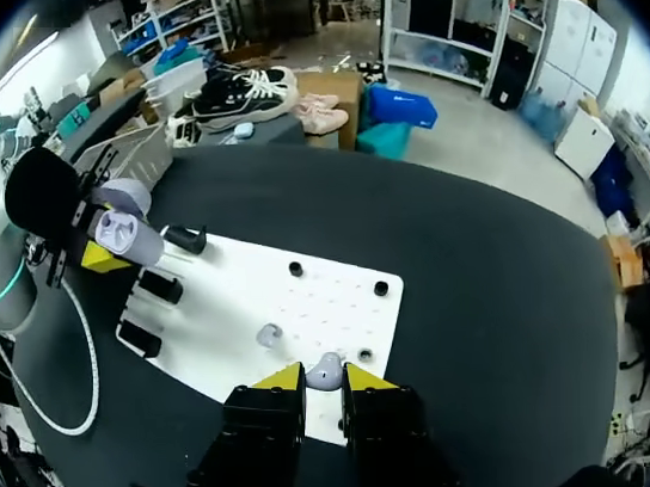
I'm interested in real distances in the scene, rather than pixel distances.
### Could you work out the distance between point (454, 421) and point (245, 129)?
About 0.713 m.

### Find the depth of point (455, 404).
0.166 m from the camera.

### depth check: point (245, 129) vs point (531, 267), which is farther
Point (245, 129) is further away.

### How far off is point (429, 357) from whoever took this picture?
It's 0.192 m away.

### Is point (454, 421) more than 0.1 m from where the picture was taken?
yes

